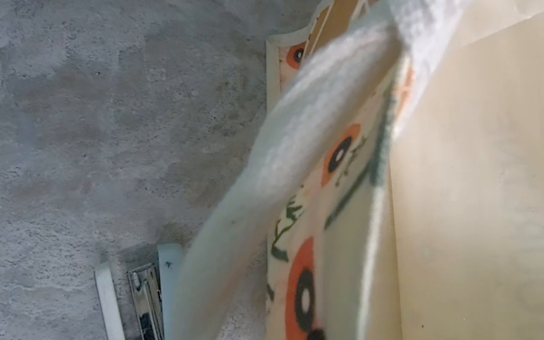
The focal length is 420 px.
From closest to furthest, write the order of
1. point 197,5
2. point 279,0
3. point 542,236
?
point 542,236 < point 197,5 < point 279,0

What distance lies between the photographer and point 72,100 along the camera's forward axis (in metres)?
0.321

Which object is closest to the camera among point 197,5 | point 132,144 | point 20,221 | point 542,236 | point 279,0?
point 542,236

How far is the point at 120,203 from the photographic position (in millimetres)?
317

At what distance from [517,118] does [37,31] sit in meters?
0.334

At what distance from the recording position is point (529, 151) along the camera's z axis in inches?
9.26

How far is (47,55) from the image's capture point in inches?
12.66

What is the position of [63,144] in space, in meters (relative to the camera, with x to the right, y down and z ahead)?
(-0.140, -0.019, 0.315)

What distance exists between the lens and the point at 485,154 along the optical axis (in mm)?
247

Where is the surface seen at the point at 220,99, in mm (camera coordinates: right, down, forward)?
(-40, -55, 350)

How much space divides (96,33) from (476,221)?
300 mm

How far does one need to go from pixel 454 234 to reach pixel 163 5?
0.910 ft

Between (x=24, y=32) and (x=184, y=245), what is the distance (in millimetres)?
183

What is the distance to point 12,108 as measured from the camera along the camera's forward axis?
31.1 cm

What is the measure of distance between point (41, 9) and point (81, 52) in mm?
41

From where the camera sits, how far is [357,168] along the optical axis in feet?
0.270

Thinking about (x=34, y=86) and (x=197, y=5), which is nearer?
(x=34, y=86)

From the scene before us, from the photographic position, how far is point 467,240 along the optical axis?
25.3 cm

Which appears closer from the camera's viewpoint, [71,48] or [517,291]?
[517,291]

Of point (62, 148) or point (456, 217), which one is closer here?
point (456, 217)

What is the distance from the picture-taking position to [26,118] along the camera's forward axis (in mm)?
312

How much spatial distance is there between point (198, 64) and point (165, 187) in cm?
9.6

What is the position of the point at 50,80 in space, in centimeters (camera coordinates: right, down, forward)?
(-15.5, -6.2, 32.0)
